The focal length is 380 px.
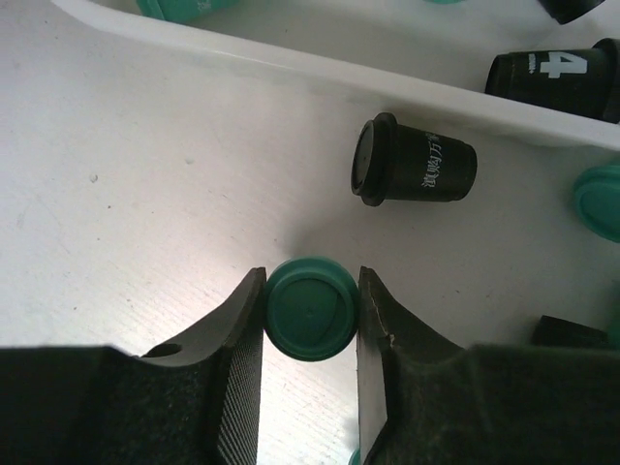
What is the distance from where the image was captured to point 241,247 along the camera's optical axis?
17.5 cm

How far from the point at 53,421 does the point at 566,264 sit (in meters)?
0.195

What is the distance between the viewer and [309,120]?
0.169 m

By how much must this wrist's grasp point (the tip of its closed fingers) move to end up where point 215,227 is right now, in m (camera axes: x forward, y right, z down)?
(0.026, -0.039, -0.022)

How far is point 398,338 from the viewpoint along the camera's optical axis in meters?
0.082

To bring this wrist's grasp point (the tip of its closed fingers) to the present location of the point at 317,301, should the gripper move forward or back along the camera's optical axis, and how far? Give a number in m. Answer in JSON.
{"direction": "back", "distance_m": 0.019}

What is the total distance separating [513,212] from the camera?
169 millimetres

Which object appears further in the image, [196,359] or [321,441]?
[321,441]

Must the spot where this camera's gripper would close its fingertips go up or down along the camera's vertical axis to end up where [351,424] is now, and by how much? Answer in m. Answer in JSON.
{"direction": "down", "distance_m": 0.073}

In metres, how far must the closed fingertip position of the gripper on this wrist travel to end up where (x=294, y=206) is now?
0.039

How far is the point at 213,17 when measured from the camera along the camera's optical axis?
0.538 ft

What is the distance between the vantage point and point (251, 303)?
0.351ft

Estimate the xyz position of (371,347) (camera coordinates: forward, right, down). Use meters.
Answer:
(0.097, 0.015, 0.029)

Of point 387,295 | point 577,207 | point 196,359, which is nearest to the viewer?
point 196,359

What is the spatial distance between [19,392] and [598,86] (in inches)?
6.87

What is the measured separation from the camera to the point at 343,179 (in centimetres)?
17.1

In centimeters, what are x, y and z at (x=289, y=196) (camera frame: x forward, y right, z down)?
(17.2, -1.1, -1.8)

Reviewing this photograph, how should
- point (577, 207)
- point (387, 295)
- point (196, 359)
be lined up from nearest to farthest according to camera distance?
point (196, 359)
point (387, 295)
point (577, 207)

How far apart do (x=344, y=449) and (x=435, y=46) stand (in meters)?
0.189

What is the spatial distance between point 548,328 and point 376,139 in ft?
0.351

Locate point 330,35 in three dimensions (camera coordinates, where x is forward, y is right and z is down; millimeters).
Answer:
(163, 8, -86)

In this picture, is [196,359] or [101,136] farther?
[101,136]

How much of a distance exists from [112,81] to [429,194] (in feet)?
0.484

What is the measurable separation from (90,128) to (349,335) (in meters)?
0.148

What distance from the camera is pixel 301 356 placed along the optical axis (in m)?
0.130

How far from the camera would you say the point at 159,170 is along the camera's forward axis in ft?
0.569
